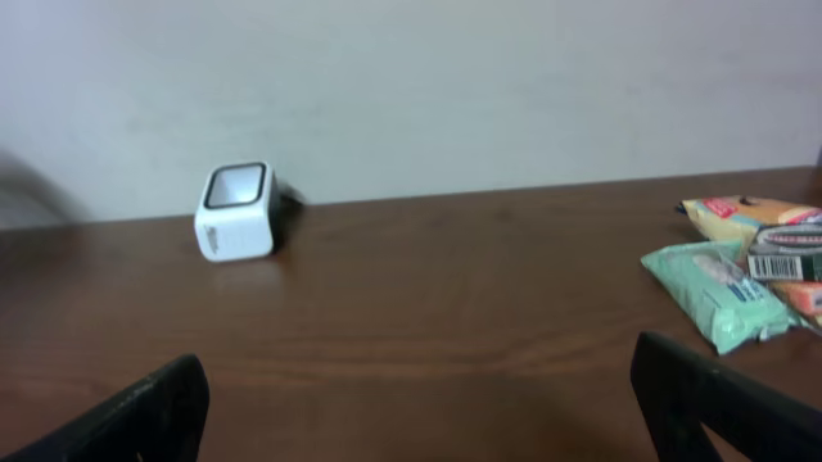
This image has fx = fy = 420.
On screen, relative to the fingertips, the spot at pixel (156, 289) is higher.
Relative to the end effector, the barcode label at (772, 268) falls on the right.
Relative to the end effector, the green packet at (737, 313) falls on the right.
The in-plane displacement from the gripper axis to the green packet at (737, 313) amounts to 25 centimetres right and 12 centimetres down.
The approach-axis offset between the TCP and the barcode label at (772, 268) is 21 centimetres.
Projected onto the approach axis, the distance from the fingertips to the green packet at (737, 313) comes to 19 centimetres.
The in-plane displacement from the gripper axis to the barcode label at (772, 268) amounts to 28 centimetres right and 9 centimetres down.
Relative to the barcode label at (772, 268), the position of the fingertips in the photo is lower.
